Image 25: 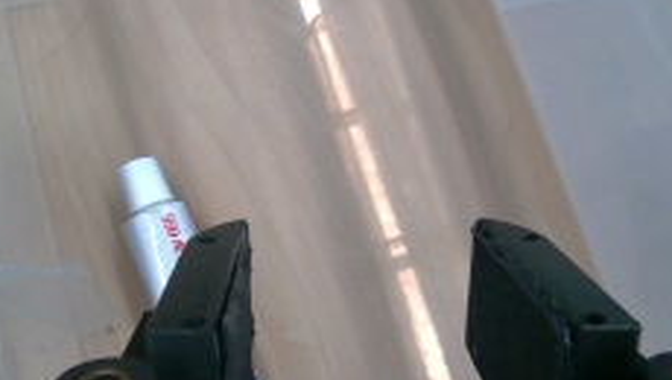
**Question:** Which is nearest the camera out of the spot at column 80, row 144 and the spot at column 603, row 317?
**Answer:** the spot at column 603, row 317

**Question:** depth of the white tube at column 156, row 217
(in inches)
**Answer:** 7.5 in

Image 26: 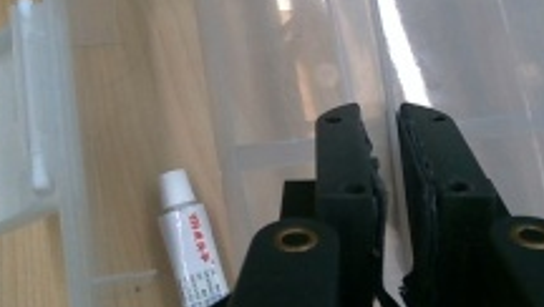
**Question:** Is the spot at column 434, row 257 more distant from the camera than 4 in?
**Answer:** no

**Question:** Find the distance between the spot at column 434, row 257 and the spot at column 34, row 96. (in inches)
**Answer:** 5.4 in

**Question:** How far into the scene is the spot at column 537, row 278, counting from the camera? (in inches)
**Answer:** 2.4 in

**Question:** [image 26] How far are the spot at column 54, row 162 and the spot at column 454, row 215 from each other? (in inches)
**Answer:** 5.1 in

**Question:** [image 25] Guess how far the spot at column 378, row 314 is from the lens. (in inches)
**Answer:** 8.6 in

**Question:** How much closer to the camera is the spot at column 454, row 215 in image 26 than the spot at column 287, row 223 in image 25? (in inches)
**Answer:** 5.8 in

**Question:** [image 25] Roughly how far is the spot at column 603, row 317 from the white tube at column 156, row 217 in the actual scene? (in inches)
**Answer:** 5.8 in

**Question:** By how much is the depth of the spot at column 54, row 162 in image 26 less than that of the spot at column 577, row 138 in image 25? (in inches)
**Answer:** 3.4 in

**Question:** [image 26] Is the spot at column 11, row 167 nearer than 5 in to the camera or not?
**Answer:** no

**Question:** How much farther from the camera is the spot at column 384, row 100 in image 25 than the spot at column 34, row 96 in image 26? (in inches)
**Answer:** 2.9 in

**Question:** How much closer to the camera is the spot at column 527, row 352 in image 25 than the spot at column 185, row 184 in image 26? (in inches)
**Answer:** 6.9 in

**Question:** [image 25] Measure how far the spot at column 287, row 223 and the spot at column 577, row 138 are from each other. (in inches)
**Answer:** 4.8 in

